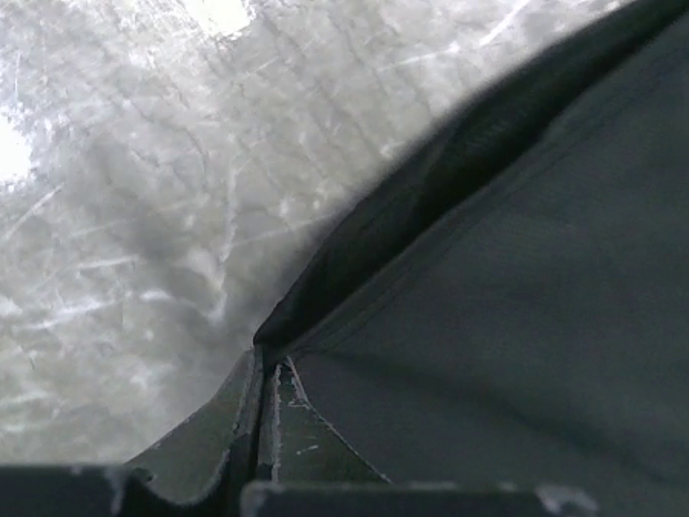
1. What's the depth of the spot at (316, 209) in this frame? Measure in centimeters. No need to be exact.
18 cm
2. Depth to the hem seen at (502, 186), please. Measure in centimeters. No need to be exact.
17 cm
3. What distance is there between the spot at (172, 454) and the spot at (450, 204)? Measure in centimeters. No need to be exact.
11 cm
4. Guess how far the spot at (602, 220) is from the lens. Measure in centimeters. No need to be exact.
18 cm
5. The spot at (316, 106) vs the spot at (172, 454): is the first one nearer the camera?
No
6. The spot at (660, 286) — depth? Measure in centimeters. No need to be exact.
19 cm
